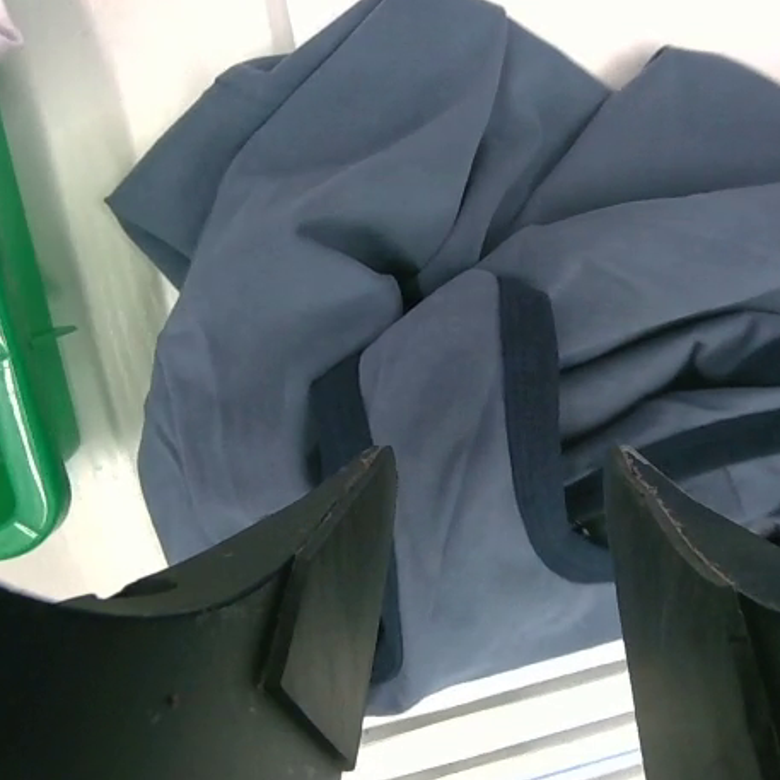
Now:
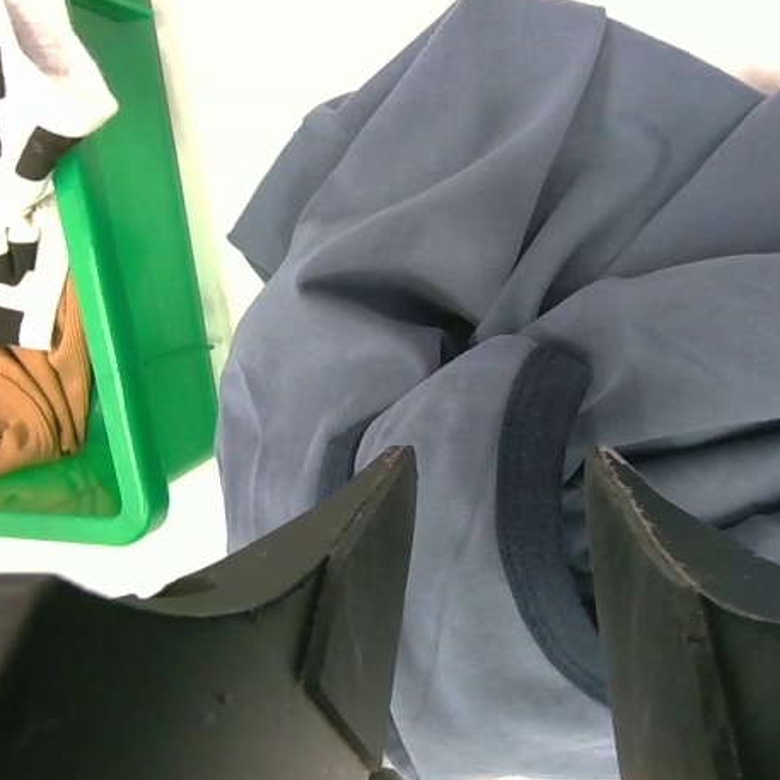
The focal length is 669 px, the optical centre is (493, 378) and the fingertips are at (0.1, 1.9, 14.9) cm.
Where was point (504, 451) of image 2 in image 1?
[507, 357]
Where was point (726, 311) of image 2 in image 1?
[639, 241]
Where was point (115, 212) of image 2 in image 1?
out of view
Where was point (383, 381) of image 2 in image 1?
[355, 321]
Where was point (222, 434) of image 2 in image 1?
[167, 401]
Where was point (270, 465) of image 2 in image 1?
[238, 420]
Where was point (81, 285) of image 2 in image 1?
out of view
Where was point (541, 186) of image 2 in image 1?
[476, 149]
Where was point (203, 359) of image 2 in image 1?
[56, 344]
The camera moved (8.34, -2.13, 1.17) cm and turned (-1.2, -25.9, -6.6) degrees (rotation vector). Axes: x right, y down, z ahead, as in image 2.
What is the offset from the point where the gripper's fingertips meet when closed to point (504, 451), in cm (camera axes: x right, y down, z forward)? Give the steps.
Same point in image 1: (507, 357)
Lens distortion: small
Without the rotation = (507, 357) rotated by (1.2, 25.9, 6.6) degrees = (838, 360)
Shift in x = 838 - 504 = 334 px
Pixels from centre = 838 - 493 = 345 px
Depth = (focal length · move right - pixels from centre · move ahead) / shift = (669 · 8.34 - 345 · 1.17) / 334 = (5579.46 - 403.65) / 334 = 5175.81 / 334 = 15.5 cm
Right of the camera = (x - centre x) · depth / focal length = (504 - 493) · 15.5 / 669 = 0.3 cm
Down from the camera = (y - centre y) · depth / focal length = (451 - 378) · 15.5 / 669 = 1.7 cm
From the fingertips = (right, down, depth) - fingertips = (0.3, 1.7, 15.5) - (0.1, 1.9, 14.9) = (0.2, -0.2, 0.6) cm
Between the fingers? maybe
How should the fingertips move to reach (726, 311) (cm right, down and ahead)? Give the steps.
Same point in image 1: (639, 241)
Lens distortion: small
Without the rotation = (639, 241) rotated by (1.2, 25.9, 6.6) degrees = (1043, 233)
Shift in x = 1043 - 726 = 317 px
Pixels from centre = 1043 - 493 = 550 px
Depth = (focal length · move right - pixels from centre · move ahead) / shift = (669 · 8.34 - 550 · 1.17) / 317 = (5579.46 - 643.5) / 317 = 4935.96 / 317 = 15.6 cm
Right of the camera = (x - centre x) · depth / focal length = (726 - 493) · 15.6 / 669 = 5.4 cm
Down from the camera = (y - centre y) · depth / focal length = (311 - 378) · 15.6 / 669 = -1.6 cm
From the fingertips = (right, down, depth) - fingertips = (5.4, -1.6, 15.6) - (0.1, 1.9, 14.9) = (5.3, -3.5, 0.7) cm
Between the fingers? no
